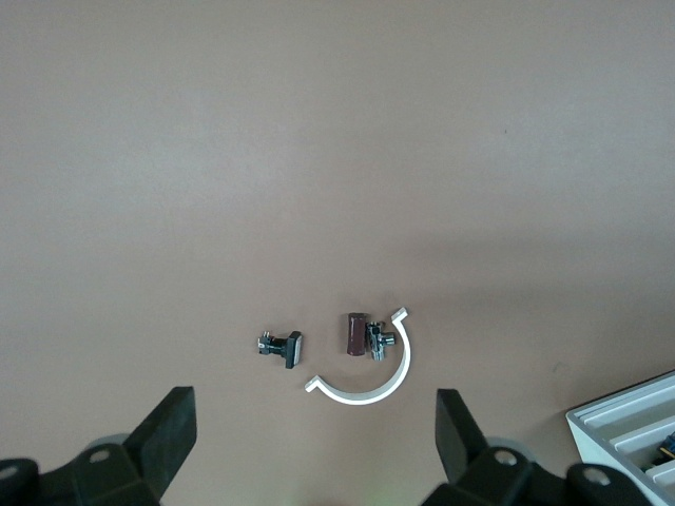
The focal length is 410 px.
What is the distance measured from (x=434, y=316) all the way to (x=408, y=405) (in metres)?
0.152

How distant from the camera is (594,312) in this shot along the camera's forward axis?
0.644 m

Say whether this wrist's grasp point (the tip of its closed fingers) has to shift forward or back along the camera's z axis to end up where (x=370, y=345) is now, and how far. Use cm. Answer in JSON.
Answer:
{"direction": "forward", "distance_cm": 46.8}

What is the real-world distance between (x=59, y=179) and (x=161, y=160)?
0.511ft

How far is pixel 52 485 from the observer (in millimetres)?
103

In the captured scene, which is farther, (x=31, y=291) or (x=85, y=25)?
(x=31, y=291)

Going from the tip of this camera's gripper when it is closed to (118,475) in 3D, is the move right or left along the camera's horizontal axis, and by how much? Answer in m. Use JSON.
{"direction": "left", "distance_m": 0.046}

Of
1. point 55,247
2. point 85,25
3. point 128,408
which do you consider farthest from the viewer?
point 128,408

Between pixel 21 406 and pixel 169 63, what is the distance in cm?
58.5

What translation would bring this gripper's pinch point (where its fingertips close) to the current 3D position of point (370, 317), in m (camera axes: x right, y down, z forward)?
(0.057, 0.032, 0.475)

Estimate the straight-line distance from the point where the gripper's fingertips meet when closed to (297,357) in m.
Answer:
0.486

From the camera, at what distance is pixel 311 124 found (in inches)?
23.42

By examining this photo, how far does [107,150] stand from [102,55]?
0.132 meters

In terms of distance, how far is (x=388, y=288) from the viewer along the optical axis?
632 millimetres

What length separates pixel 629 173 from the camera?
2.009 ft

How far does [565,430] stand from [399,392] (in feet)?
0.946

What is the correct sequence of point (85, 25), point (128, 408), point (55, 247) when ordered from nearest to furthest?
point (85, 25) → point (55, 247) → point (128, 408)

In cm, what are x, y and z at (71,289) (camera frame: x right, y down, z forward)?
(-41.6, 4.9, 62.5)

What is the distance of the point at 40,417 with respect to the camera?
0.654 metres

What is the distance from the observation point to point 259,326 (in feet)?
2.094

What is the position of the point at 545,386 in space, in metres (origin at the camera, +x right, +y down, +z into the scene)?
(0.333, 0.210, 0.660)

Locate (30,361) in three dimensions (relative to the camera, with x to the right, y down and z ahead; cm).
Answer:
(-49.1, 16.4, 64.0)

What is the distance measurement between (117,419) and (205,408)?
14.4cm

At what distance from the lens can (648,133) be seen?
0.604 metres

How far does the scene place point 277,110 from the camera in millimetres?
591

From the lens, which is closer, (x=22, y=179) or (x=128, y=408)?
(x=22, y=179)
